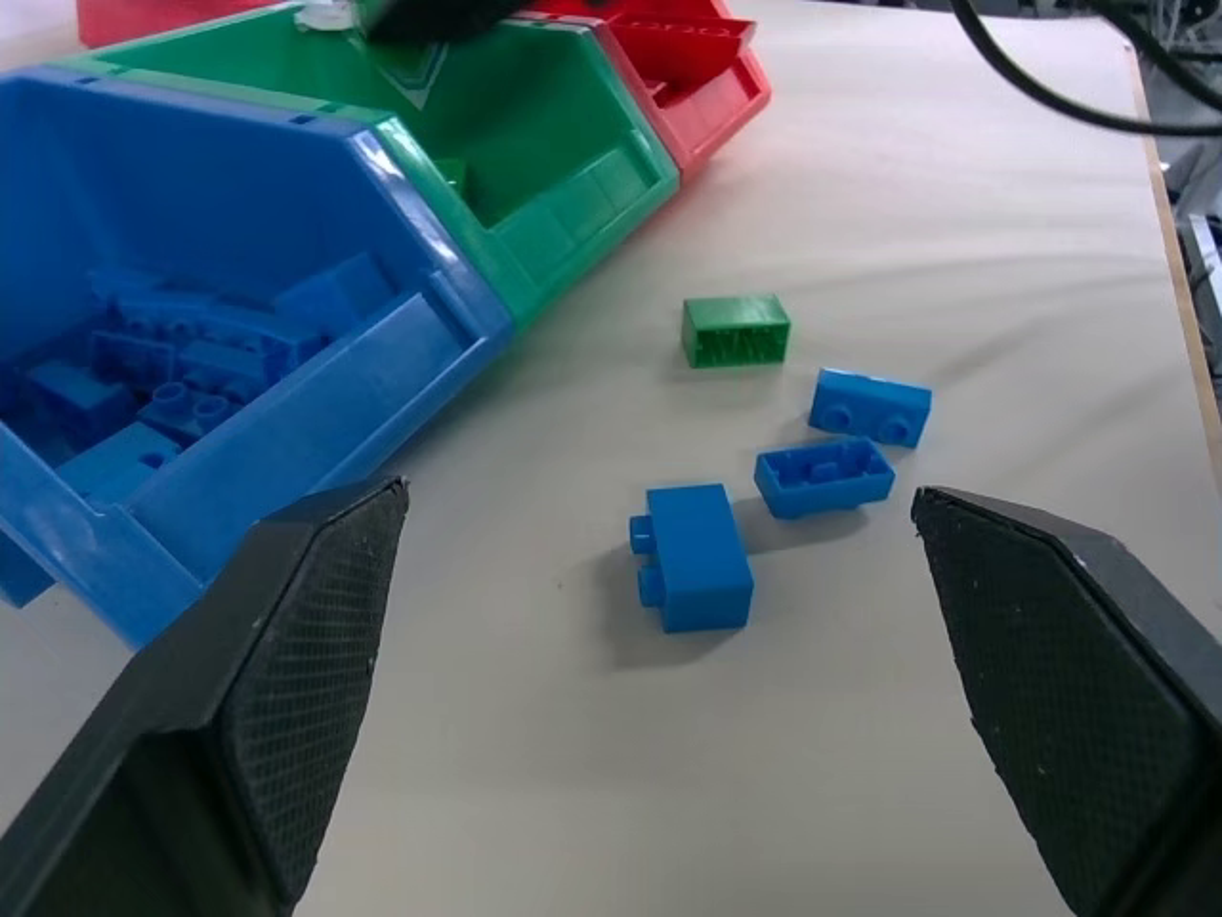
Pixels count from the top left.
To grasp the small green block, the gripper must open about 1 inch.
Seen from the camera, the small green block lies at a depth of 10 inches.
